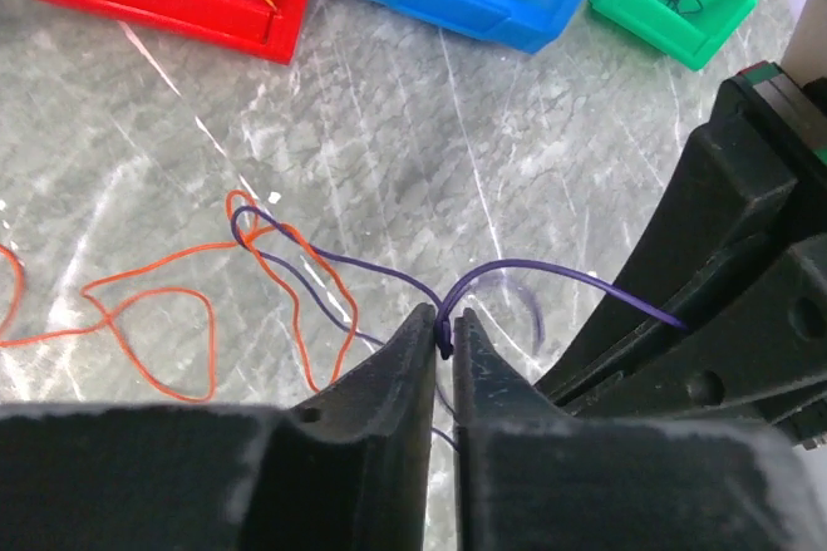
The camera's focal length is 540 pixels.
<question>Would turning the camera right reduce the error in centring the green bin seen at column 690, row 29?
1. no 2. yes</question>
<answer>2</answer>
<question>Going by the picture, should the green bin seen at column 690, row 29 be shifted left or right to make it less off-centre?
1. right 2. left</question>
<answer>2</answer>
